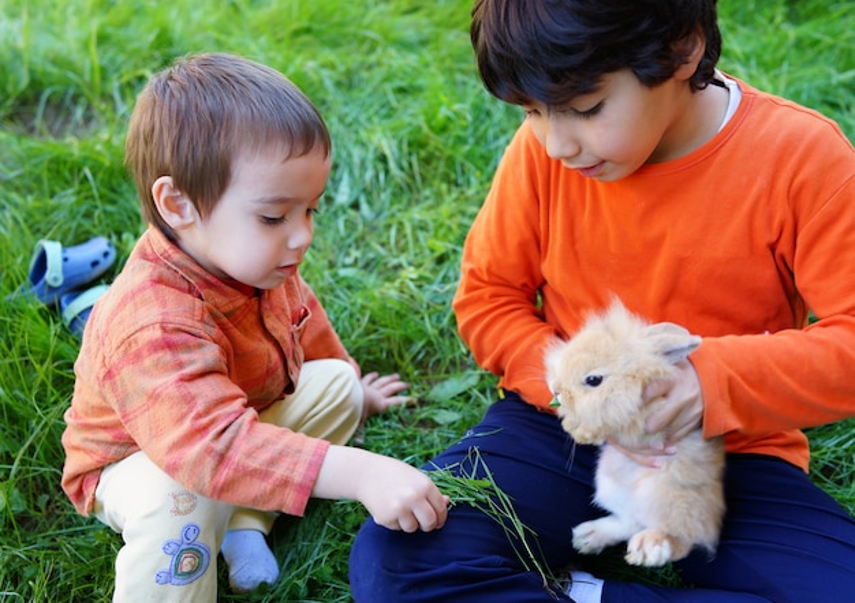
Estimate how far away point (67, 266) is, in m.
1.20
